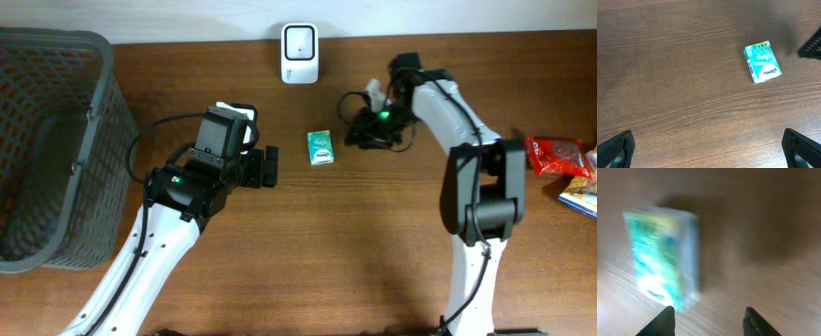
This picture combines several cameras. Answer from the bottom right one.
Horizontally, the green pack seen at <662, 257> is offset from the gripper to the left.
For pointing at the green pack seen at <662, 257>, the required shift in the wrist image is up.
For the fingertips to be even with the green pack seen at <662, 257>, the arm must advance 4 centimetres.
